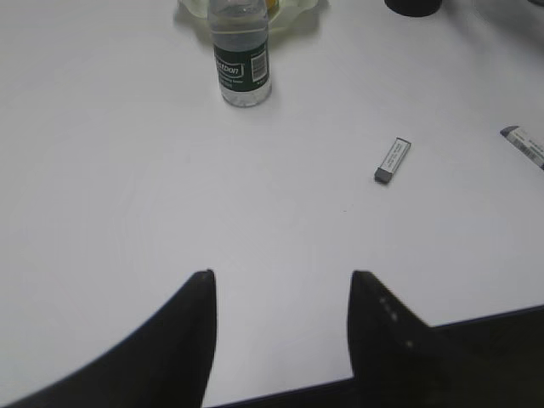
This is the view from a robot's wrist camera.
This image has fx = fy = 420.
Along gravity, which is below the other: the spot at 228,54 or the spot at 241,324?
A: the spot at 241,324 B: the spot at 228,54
A
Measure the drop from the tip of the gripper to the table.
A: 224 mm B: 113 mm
A
